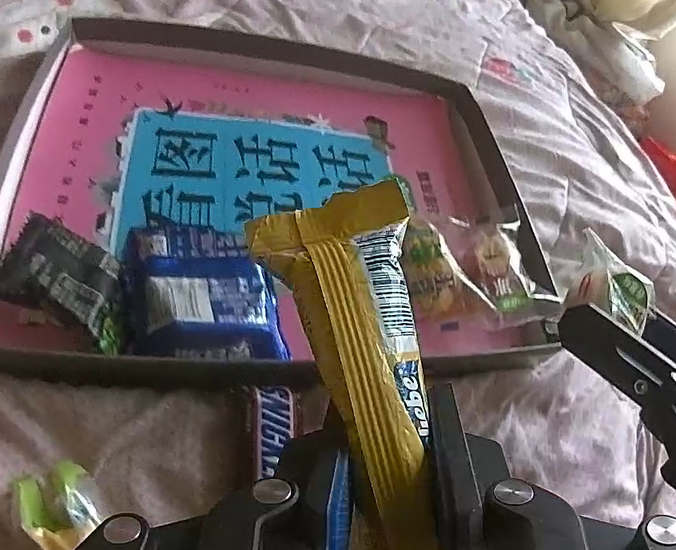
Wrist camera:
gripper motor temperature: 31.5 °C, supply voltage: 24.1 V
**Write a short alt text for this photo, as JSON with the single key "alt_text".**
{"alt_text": "A robot gripper holding a yellow-wrapped snack in front of a shallow box of packaged snacks on a rumpled cloth"}

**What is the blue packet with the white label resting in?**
The blue packet is in the shallow box with the pink inside.

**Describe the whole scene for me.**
A black gripper is holding up a wrapped snack over a pale, crumpled cloth. Behind it is a shallow box with a pink inside and large Chinese characters on a blue panel, holding several packaged snacks. A few more wrapped items lie on the cloth outside the box.

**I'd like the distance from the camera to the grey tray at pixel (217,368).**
Around 18.6 cm

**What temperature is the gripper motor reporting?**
The gripper motor is reporting 31.5 °C.

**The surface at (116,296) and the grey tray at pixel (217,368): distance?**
Around 5.6 cm

